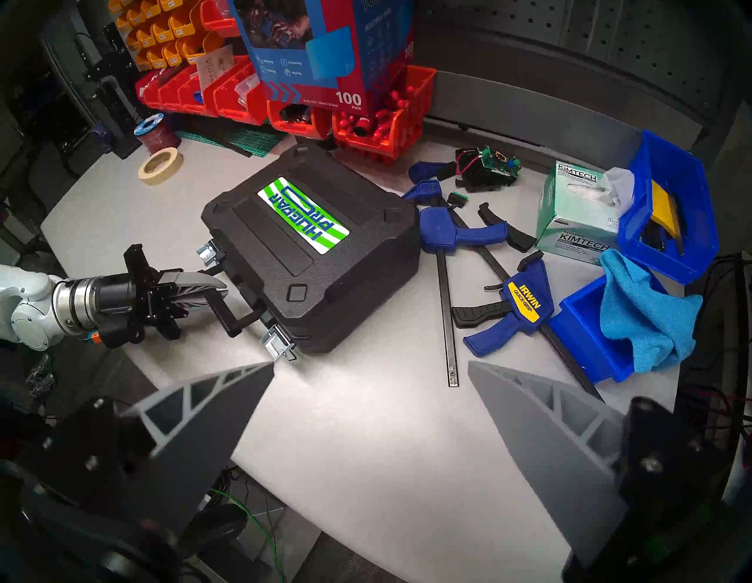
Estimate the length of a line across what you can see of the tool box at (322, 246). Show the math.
Actual size ≈ 26.0 cm
Opposite edges: (256, 173), (377, 306)
Size in pixels = √((377 − 256)² + (306 − 173)²) = 180 px
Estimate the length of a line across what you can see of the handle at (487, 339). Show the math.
Actual size ≈ 7.3 cm
Opposite edges: (469, 349), (519, 322)
Size in pixels = √((519 − 469)² + (349 − 322)²) = 57 px
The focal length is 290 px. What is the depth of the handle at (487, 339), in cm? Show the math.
Distance = focal length × actual size ÷ size in pixels = 290 × 7.3 ÷ 57 = 37.1 cm
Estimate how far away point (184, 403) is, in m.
0.070
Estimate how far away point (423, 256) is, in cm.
43.4
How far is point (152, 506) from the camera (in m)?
0.049
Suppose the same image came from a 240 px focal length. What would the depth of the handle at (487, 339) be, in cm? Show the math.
Distance = focal length × actual size ÷ size in pixels = 240 × 7.3 ÷ 57 = 30.7 cm
